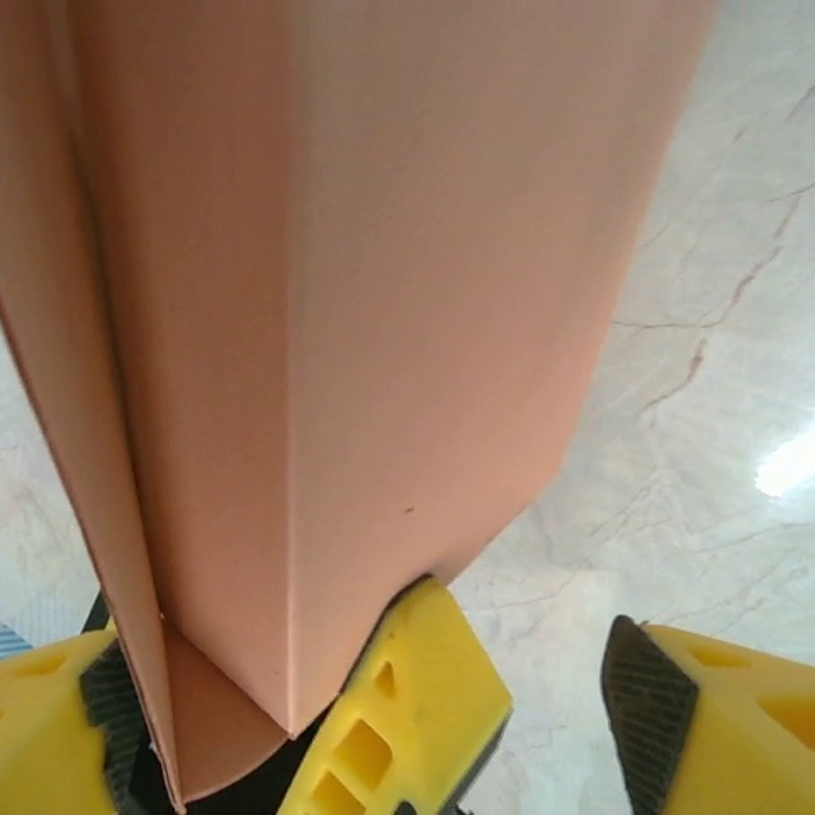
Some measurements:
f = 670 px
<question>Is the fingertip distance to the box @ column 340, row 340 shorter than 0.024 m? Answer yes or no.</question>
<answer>No.</answer>
